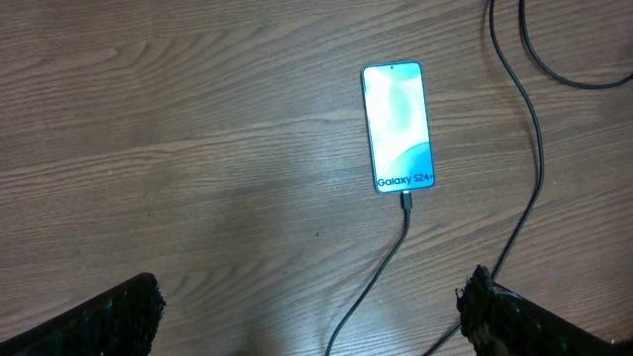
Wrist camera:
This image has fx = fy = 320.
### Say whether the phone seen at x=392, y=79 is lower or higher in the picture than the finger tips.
In the picture, the phone seen at x=392, y=79 appears higher than the finger tips.

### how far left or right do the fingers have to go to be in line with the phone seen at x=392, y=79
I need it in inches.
3.6 in right.

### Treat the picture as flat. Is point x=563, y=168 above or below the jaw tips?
Point x=563, y=168 appears above the jaw tips in the picture.

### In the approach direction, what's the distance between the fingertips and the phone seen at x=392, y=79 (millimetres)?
340 mm in the pointing direction.

